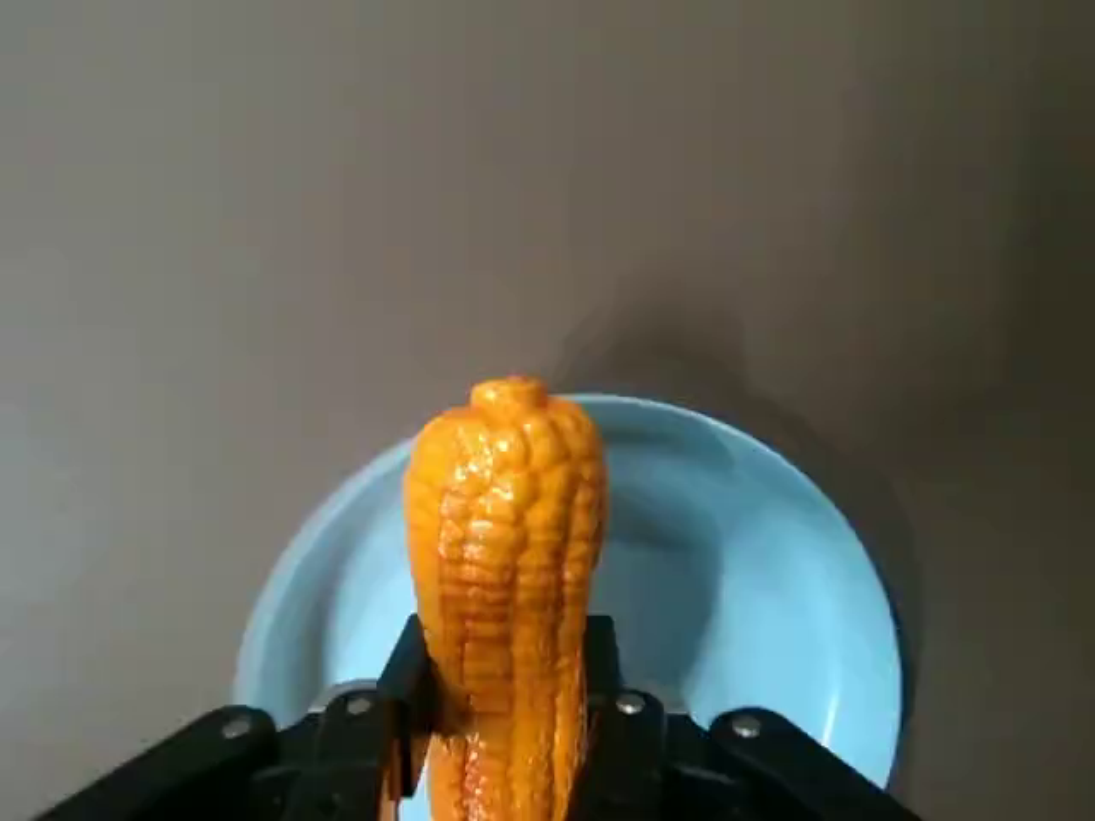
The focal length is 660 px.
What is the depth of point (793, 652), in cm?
20.0
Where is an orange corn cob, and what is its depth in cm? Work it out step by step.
Location: (503, 483)
Endpoints: (418, 599), (587, 599)
Apparent size = 587 - 418 = 169 px
Physical size ≈ 3.4 cm
Distance = focal length * physical size / apparent size = 660 * 3.4 / 169 = 13.3 cm
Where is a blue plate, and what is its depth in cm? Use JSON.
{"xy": [739, 585], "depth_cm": 19.7}
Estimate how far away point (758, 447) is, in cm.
18.2
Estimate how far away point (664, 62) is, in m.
0.181
